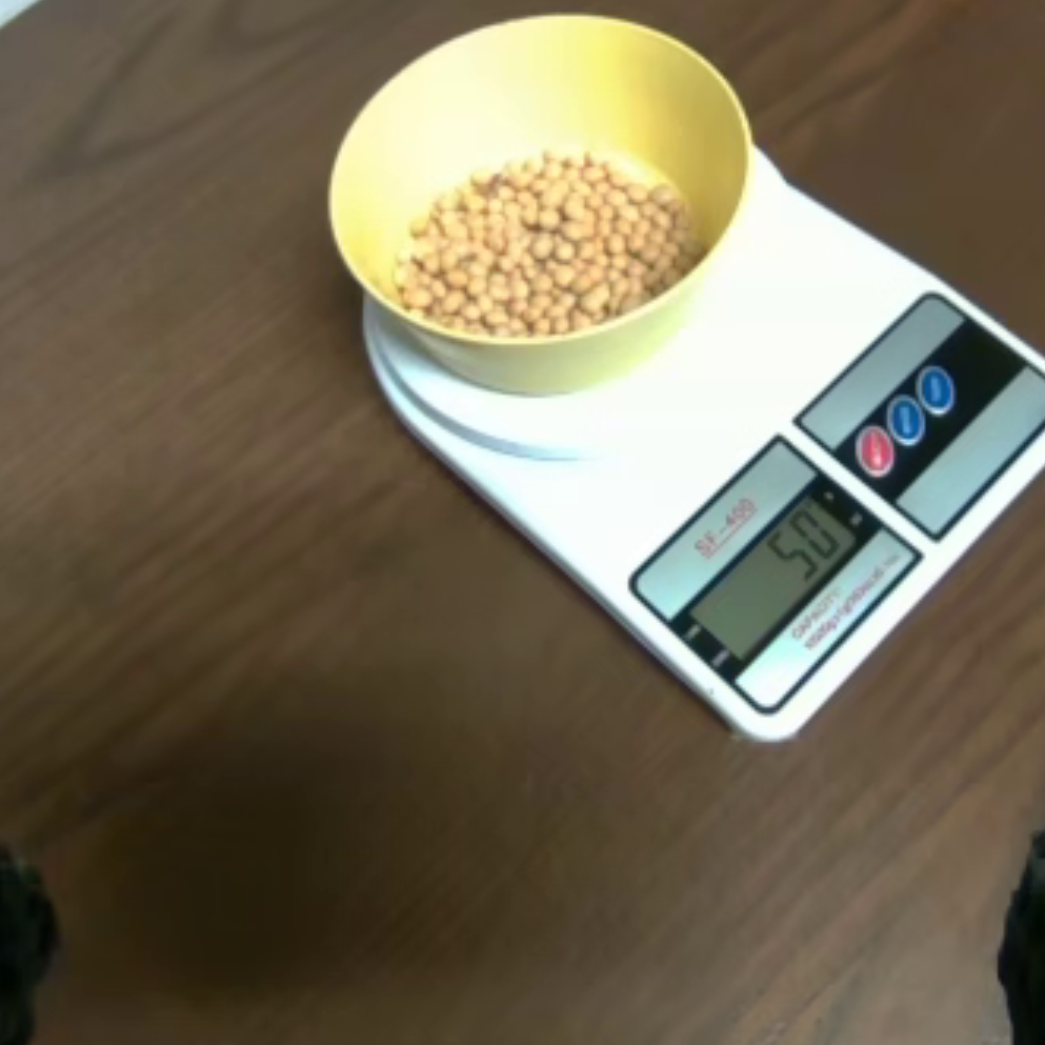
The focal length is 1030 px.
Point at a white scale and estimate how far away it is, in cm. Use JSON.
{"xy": [756, 490], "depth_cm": 30.3}
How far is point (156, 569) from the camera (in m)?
0.338
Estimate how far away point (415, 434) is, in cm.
34.8
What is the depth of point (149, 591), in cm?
33.5
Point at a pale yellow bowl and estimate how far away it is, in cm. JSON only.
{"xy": [544, 83], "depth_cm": 32.2}
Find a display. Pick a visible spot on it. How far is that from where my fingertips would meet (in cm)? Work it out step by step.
Where the fingertips would meet: at (523, 908), depth: about 9.5 cm
Display: at (803, 547), depth: about 29.6 cm
Forward = object depth - fingertip depth = 29.6 - 9.5 = 20.1 cm
Right of the fingertips: about 7.9 cm
Down from the fingertips: about -3.3 cm
Straight-line distance = sqrt(forward^2 + right^2 + down^2) = sqrt(20.1^2 + 7.9^2 + (-3.3)^2) = 21.8 cm
